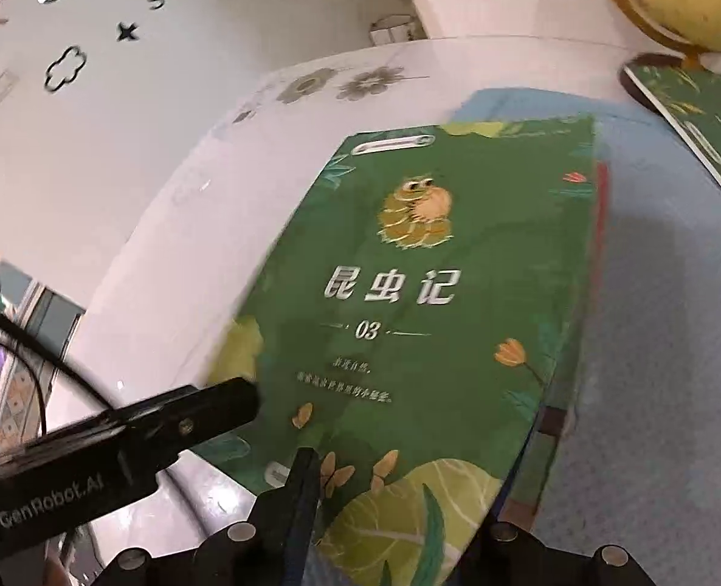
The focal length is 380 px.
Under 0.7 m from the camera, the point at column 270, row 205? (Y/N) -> Y.
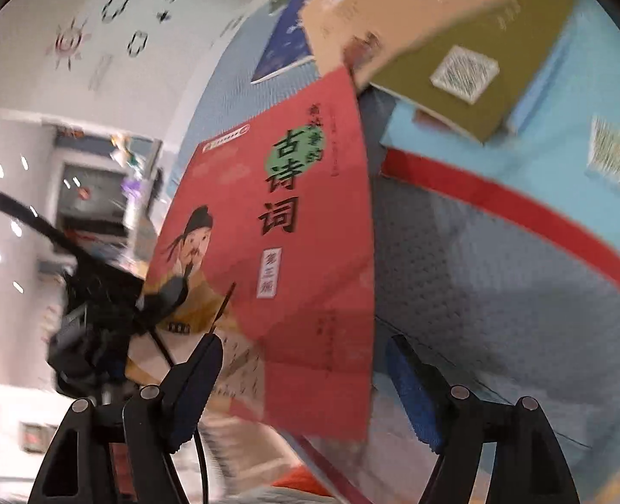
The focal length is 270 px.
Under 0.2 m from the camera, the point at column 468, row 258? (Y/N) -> Y.
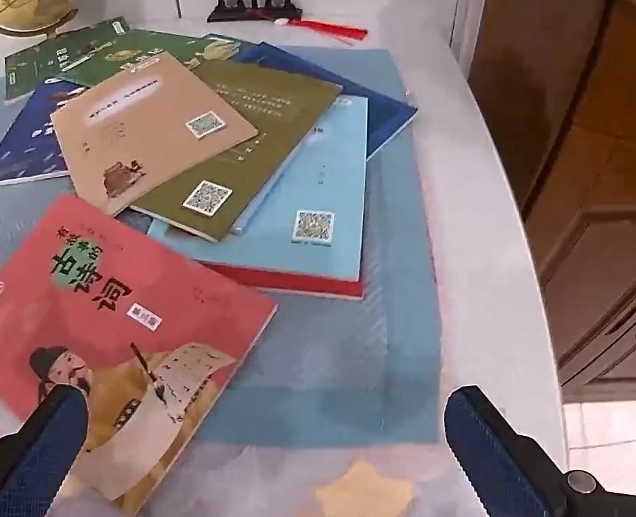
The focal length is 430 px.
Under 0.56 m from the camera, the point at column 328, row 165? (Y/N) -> Y.
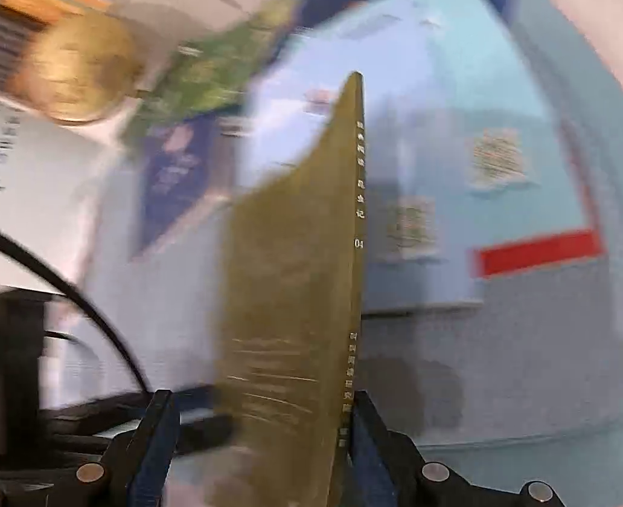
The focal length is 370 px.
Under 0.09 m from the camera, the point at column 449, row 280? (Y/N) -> N.
